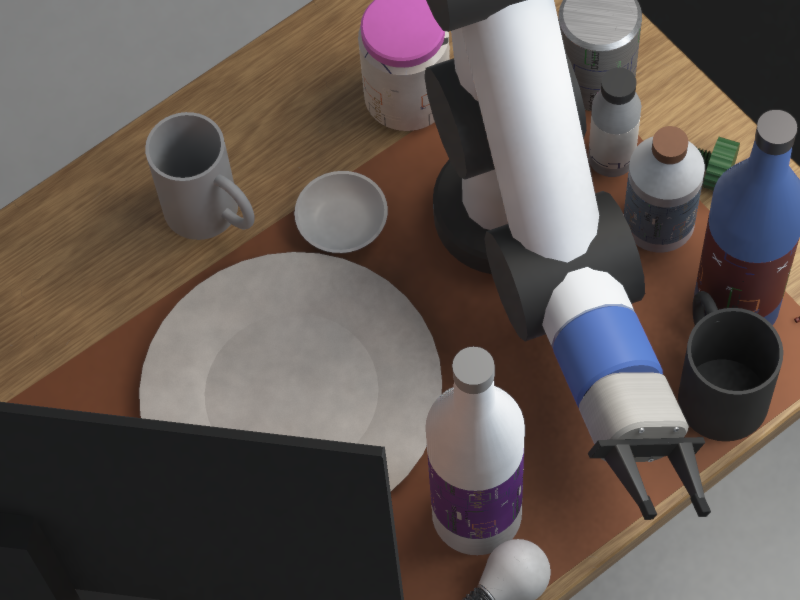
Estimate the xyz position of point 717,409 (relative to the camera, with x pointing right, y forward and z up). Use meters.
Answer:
(0.263, 1.751, -0.091)

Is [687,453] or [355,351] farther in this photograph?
[355,351]

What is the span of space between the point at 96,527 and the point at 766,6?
3.406 feet

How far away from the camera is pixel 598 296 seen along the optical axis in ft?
5.601

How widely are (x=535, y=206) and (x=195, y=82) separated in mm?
445

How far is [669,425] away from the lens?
1.659m

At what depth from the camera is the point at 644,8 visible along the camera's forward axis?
2460mm

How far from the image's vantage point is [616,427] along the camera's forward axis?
164.7 centimetres

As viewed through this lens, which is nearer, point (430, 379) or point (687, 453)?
point (687, 453)

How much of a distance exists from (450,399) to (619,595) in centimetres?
97.9

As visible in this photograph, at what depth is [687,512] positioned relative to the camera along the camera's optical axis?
2.539 metres

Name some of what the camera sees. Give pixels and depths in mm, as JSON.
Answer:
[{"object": "mug", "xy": [203, 193], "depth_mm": 1845}]

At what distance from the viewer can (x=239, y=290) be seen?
1878 millimetres

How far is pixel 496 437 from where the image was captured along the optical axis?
1587 millimetres

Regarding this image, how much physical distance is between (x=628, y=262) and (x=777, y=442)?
91.0cm

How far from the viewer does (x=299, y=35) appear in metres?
2.009

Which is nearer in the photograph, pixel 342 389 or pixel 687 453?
pixel 687 453

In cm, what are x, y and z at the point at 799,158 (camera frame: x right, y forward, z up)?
(44.6, 236.1, 15.8)
